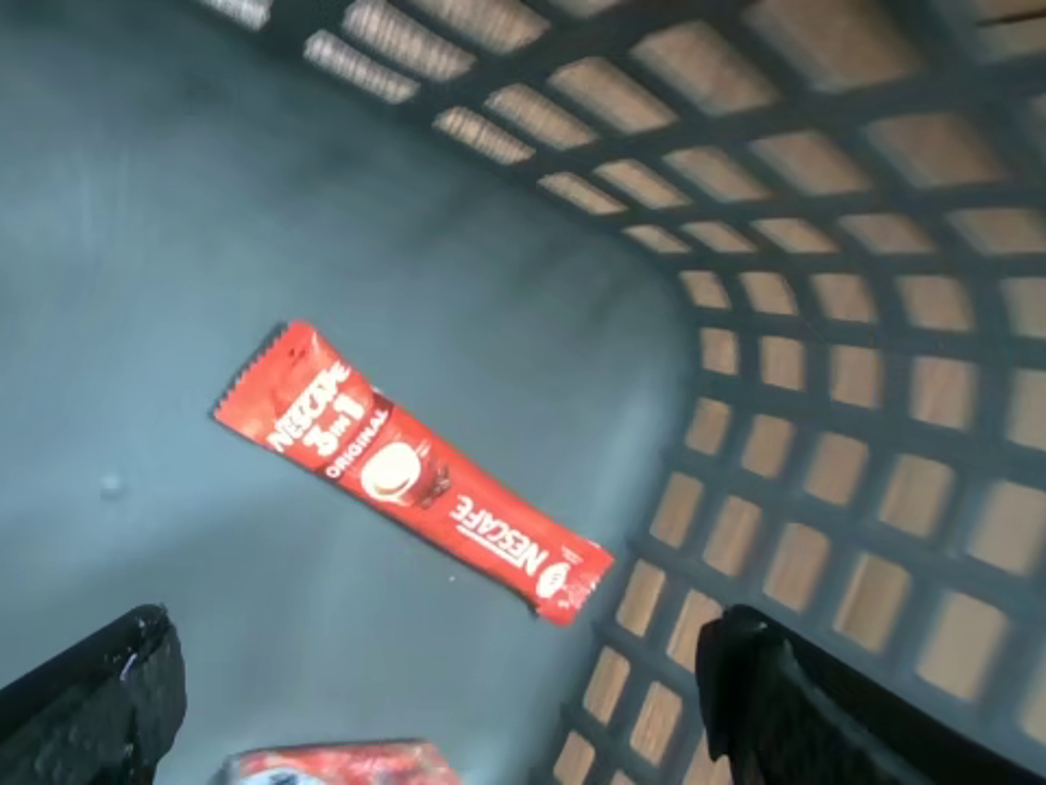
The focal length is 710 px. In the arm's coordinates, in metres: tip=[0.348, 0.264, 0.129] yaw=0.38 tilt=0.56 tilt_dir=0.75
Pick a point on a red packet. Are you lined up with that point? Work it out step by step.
Red packet: pixel (301, 404)
Spot straight below the gripper: (238, 425)
Offset right in the image ~ 0.016 m
Offset up in the image ~ 0.004 m
Image right, in the arm's axes = (cos(yaw), sin(yaw)) = (cos(0.38), sin(0.38)) = (0.929, 0.371)
Image up, in the arm's axes = (-sin(yaw), cos(yaw)) = (-0.371, 0.929)
Move = offset right * image right + offset up * image up = 0.016 * (0.929, 0.371) + 0.004 * (-0.371, 0.929) = (0.013, 0.010) m
Goal = tip + move = (0.348, 0.264) + (0.013, 0.010) = (0.361, 0.274) m
Length of the move = sqrt(0.013**2 + 0.010**2) = 0.016 m
Lined up (within 0.02 m)? 0.016 < 0.02, so yes
